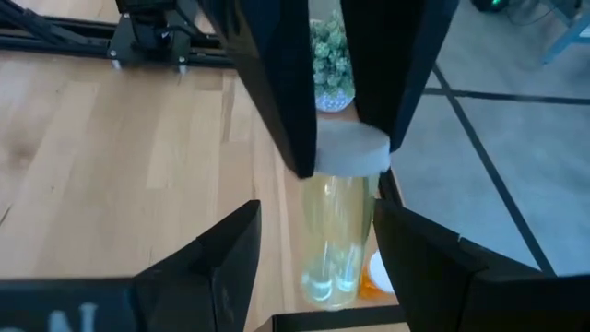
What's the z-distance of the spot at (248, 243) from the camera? I'd say 8.2 centimetres.
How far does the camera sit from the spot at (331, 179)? Looks like 9.7 centimetres.
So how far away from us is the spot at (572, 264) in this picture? It's about 140.1 centimetres away.
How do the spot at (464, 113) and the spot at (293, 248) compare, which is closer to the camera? The spot at (293, 248).
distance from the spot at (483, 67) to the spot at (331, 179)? That's roughly 274.1 centimetres.
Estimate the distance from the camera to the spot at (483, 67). Roughly 228.7 centimetres.
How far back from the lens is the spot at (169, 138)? Somewhere near 43.9 centimetres.
